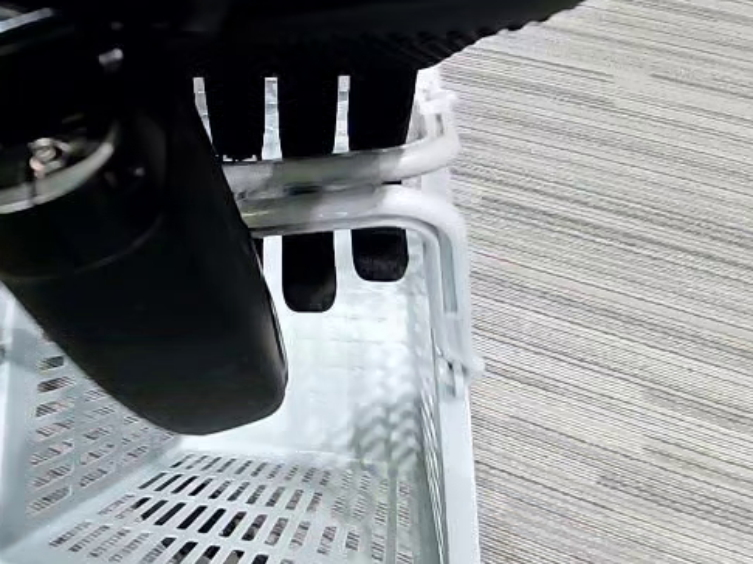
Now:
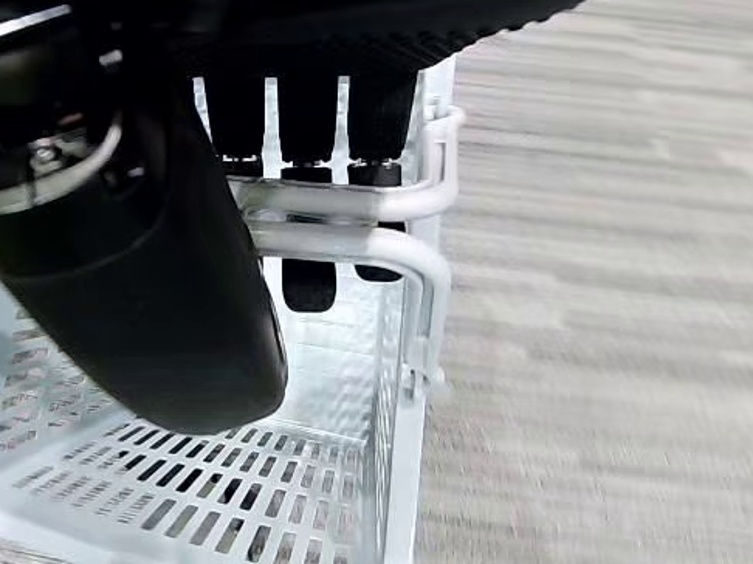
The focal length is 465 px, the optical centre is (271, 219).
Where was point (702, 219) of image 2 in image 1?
out of view
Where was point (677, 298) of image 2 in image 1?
out of view
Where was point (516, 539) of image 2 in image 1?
out of view
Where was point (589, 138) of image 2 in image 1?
[722, 235]
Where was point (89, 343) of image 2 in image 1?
on the gripper
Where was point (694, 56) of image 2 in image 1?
out of view
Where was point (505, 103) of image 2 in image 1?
[625, 177]
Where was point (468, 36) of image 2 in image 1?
on the gripper
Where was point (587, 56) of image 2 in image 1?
[730, 139]
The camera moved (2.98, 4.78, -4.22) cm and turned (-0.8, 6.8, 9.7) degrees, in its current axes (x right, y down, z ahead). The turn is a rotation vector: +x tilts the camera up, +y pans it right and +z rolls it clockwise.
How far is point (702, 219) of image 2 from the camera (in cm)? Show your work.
Match in image 1: out of view, so can't triangulate
Depth ≈ 70.7 cm
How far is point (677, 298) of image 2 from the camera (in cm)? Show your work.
Match in image 1: out of view, so can't triangulate
Depth ≈ 64.8 cm
